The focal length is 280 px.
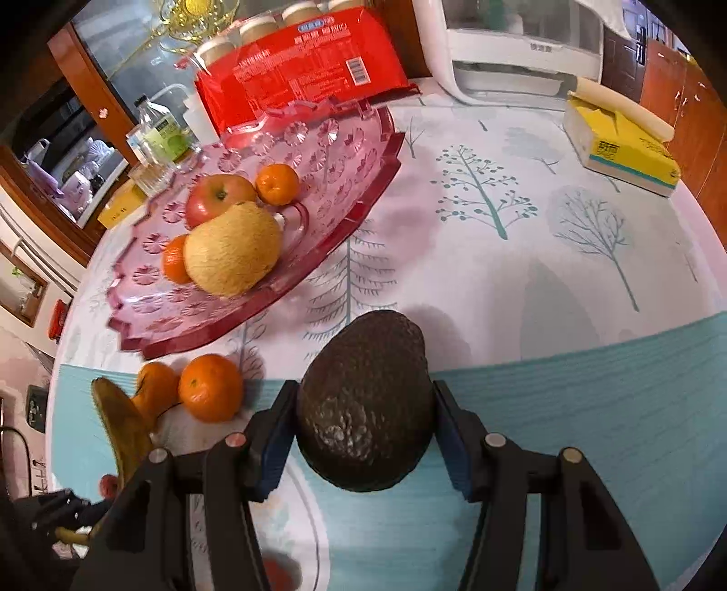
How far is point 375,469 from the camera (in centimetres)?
8.2

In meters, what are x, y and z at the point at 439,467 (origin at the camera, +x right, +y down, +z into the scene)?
(0.039, 0.081, 0.126)

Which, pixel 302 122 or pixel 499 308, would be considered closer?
pixel 499 308

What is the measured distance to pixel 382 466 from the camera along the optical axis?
0.271 feet

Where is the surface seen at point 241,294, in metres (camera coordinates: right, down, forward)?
(-0.087, -0.013, 0.183)

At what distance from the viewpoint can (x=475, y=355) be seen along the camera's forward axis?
0.485ft

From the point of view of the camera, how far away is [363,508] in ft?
0.41

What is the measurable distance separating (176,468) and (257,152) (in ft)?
0.99

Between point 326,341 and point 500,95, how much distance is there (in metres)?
0.38

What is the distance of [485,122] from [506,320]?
0.26 m

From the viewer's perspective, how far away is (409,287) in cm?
17.7

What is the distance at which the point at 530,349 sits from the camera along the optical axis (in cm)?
14.0

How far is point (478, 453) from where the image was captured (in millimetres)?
69

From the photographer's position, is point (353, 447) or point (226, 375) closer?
point (353, 447)

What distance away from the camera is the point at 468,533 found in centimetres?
10.4

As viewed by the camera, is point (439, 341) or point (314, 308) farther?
point (314, 308)

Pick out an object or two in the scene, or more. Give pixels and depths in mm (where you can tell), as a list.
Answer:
- tissue box [623,150]
- dish [345,150]: 208 mm
- red package [299,68]
- dark avocado [368,409]: 84 mm
- white appliance [513,41]

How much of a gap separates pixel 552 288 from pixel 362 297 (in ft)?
0.42
